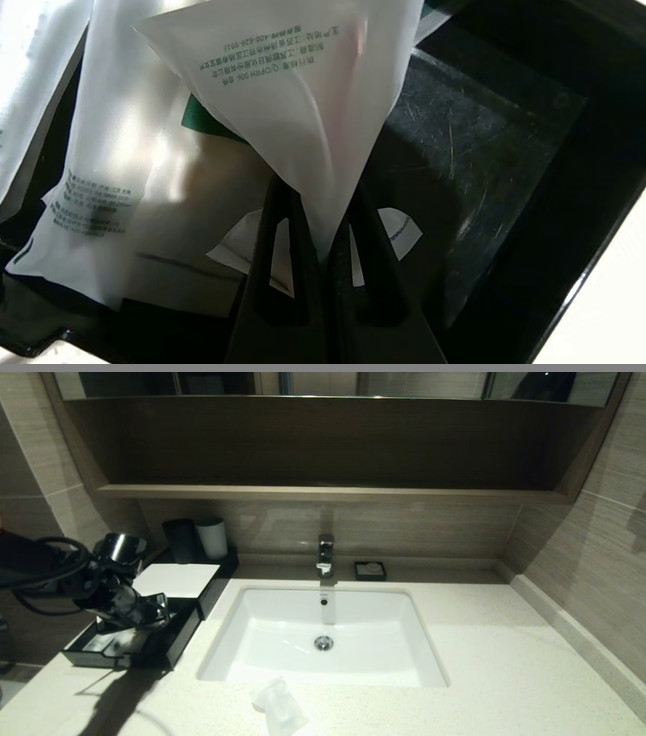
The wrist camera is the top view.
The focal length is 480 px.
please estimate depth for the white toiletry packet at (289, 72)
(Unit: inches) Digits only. 4.3
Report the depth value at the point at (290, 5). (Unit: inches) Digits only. 4.2
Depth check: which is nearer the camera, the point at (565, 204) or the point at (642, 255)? point at (565, 204)
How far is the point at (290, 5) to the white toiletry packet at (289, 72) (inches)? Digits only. 0.6
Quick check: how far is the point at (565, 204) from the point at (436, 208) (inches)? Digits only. 1.5
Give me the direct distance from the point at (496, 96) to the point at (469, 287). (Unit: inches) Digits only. 2.6
